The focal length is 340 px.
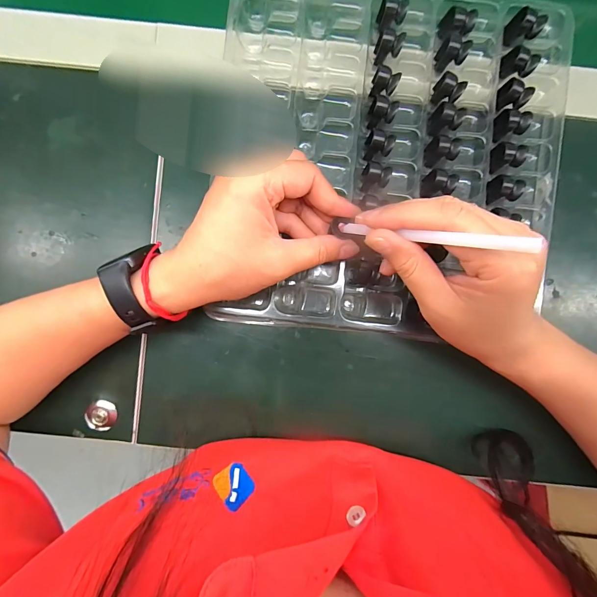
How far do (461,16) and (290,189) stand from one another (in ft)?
0.628

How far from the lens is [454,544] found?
0.186m

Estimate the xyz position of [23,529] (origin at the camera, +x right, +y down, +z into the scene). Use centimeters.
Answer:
(-15.1, 12.7, 18.6)

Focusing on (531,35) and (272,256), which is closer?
(272,256)

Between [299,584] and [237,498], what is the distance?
68 mm

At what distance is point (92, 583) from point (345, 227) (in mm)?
222

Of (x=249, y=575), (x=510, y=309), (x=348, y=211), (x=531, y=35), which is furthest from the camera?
(x=531, y=35)

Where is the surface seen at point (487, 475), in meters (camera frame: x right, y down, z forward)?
(0.139, 0.131, 0.249)

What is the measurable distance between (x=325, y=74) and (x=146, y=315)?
0.757 feet

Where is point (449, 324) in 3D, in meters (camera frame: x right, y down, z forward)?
(0.086, 0.015, 0.192)

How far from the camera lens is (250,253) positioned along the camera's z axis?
194 mm

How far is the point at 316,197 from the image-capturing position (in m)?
0.208

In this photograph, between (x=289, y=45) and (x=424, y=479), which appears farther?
(x=289, y=45)

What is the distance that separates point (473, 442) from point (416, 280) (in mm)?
166

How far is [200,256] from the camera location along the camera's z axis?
0.193m

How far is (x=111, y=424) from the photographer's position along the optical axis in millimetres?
276

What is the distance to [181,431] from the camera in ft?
0.903

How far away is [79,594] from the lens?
14.5cm

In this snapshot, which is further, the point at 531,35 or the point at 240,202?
the point at 531,35

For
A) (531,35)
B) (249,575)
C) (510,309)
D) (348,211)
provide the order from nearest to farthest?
(249,575)
(510,309)
(348,211)
(531,35)

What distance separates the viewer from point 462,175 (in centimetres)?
26.0

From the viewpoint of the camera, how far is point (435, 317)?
0.195m

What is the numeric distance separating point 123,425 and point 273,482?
0.139m
